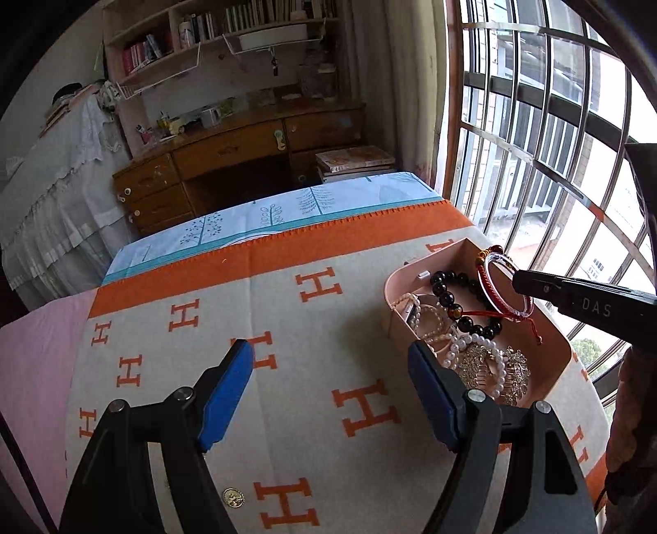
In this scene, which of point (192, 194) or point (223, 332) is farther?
point (192, 194)

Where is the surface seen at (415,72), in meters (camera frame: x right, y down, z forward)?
(0.233, -0.543, 0.468)

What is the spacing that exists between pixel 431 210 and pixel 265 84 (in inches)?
53.13

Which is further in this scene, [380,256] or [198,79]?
[198,79]

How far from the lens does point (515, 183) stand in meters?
1.084

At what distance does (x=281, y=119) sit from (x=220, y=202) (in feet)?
1.952

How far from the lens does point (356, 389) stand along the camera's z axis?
0.671 ft

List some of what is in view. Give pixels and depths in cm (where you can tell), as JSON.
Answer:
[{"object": "pink jewelry box", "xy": [552, 366]}, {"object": "black bead bracelet", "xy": [456, 284]}, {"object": "wooden desk", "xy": [230, 164], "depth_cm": 94.5}, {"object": "blanket", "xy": [205, 321], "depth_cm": 27.0}, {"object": "barred window", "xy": [554, 144]}]

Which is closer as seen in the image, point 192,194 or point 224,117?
point 192,194

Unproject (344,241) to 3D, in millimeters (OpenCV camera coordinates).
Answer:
(24, -51, 341)

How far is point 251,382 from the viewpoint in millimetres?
217

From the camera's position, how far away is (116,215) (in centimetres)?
91.2

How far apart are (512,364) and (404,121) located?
0.714 metres

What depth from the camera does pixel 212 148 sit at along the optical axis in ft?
2.852

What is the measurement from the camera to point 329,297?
0.278 meters

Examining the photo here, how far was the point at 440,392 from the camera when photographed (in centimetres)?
7.4

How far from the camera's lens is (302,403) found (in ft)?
0.657

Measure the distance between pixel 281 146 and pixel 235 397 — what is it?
104.7cm
